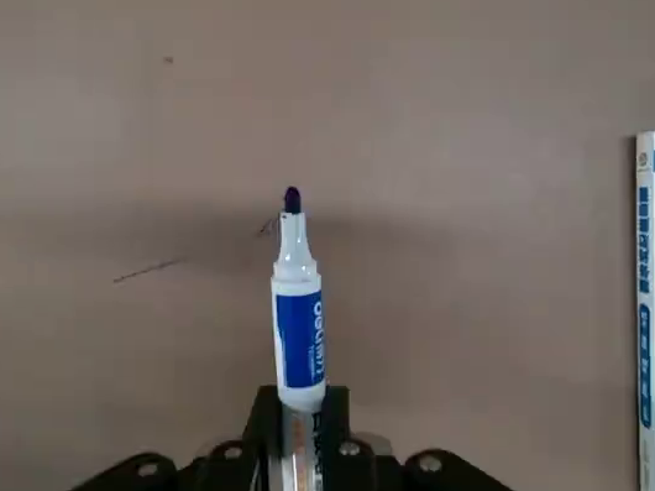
Question: How much distance lies between the marker at (298, 312) and the spot at (471, 432), point to point? Tell me briefly.
Answer: Estimated: 15.3 cm.

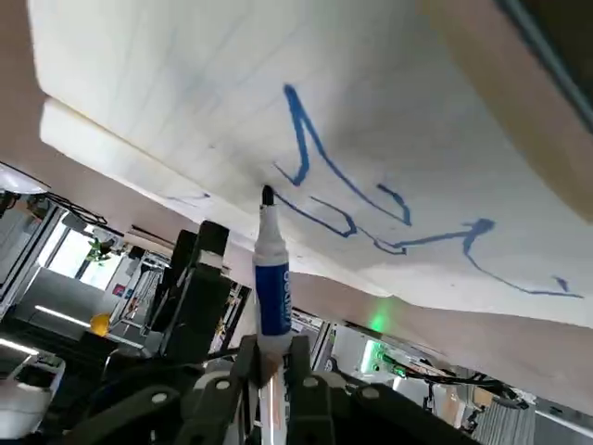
Question: How much distance lies between the marker at (273, 296) and the spot at (330, 258), point to point? Tell me briefly.
Answer: Estimated: 7.4 cm.

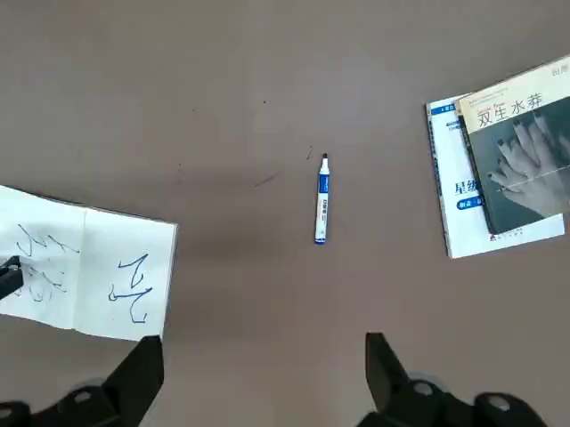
Question: How much distance lies between the marker at (322, 200) and the spot at (248, 189), point to point? Tell me briefly.
Answer: Estimated: 11.2 cm.

